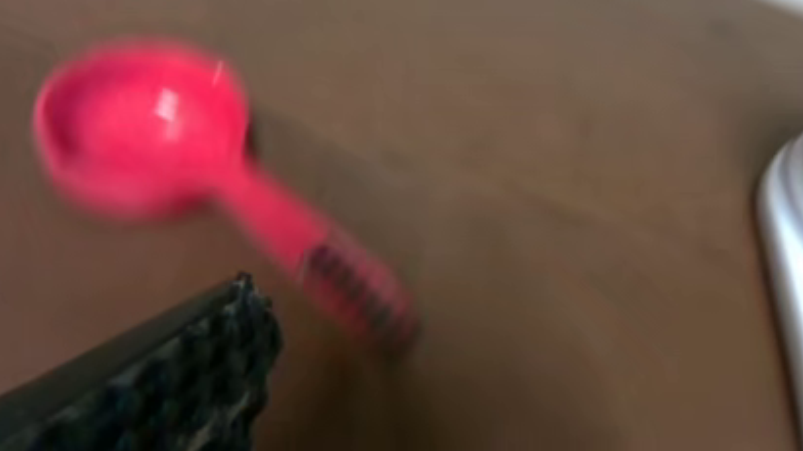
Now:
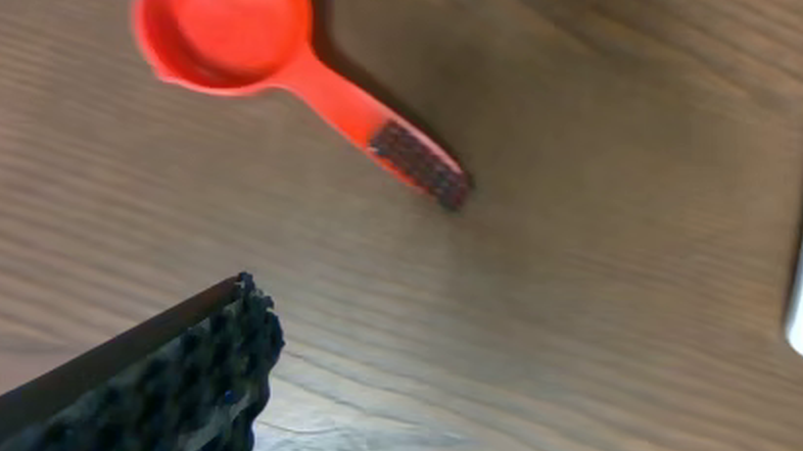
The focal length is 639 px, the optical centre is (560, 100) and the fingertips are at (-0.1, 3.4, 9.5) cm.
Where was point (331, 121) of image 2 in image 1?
[261, 230]
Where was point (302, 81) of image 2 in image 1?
[228, 185]
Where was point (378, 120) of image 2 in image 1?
[316, 236]
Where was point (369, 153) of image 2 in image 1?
[301, 276]
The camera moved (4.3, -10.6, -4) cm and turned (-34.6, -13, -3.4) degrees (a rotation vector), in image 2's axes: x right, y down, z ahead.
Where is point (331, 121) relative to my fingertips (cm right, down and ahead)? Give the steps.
Same point in image 1: (261, 230)
Lens distortion: small
Corrected for the turn = (261, 230) rotated by (34.6, 13, 3.4) degrees = (417, -183)
Shift in y = -183 - 121 = -304 px
Pixels from centre = -183 - 100 = -283 px
Depth = (focal length · move down - pixels from centre · move ahead) / shift = (639 · (-10.6) - (-283) · (-4)) / (-304) = (-6773.4 - 1132) / (-304) = -7905.4 / (-304) = 26.0 cm
Right of the camera = (x - centre x) · depth / focal length = (331 - 560) · 26.0 / 639 = -9.3 cm
Down from the camera = (y - centre y) · depth / focal length = (121 - 100) · 26.0 / 639 = 0.9 cm
From the fingertips = (right, down, depth) - fingertips = (-9.3, 0.9, 26.0) - (-0.1, 3.4, 9.5) = (-9.2, -2.5, 16.5) cm
If I closed now, would that point be between the fingertips? no
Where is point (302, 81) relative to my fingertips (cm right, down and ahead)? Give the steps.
Same point in image 1: (228, 185)
Lens distortion: small
Corrected for the turn = (228, 185) rotated by (34.6, 13, 3.4) degrees = (379, -234)
Shift in y = -234 - 81 = -315 px
Pixels from centre = -234 - 100 = -334 px
Depth = (focal length · move down - pixels from centre · move ahead) / shift = (639 · (-10.6) - (-334) · (-4)) / (-315) = (-6773.4 - 1336) / (-315) = -8109.4 / (-315) = 25.7 cm
Right of the camera = (x - centre x) · depth / focal length = (302 - 560) · 25.7 / 639 = -10.4 cm
Down from the camera = (y - centre y) · depth / focal length = (81 - 100) · 25.7 / 639 = -0.8 cm
From the fingertips = (right, down, depth) - fingertips = (-10.4, -0.8, 25.7) - (-0.1, 3.4, 9.5) = (-10.3, -4.2, 16.2) cm
If I closed now, would that point be between the fingertips? no
